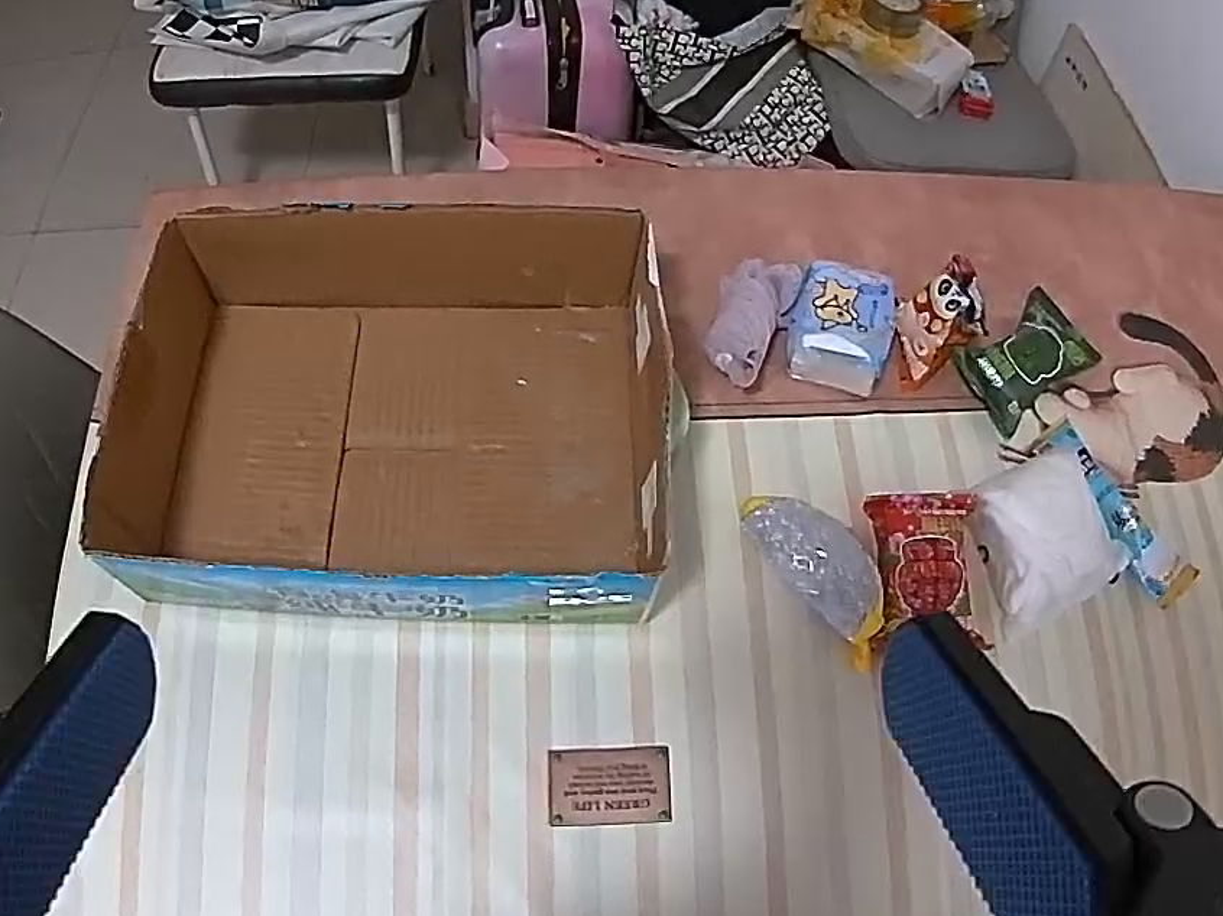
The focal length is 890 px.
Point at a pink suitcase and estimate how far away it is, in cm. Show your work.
Position in the image: (552, 62)
Endpoints: (475, 51), (615, 36)
Size in the image = √((615 - 475)² + (51 - 36)²) = 141 px
Physical size ≈ 20.0 cm
Distance = focal length × physical size / size in the image = 890 × 20.0 / 141 = 126.2 cm
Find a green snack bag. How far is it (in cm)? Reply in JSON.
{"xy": [1043, 356], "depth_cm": 60.5}
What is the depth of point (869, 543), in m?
0.567
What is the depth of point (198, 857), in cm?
46.4
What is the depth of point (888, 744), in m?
0.495
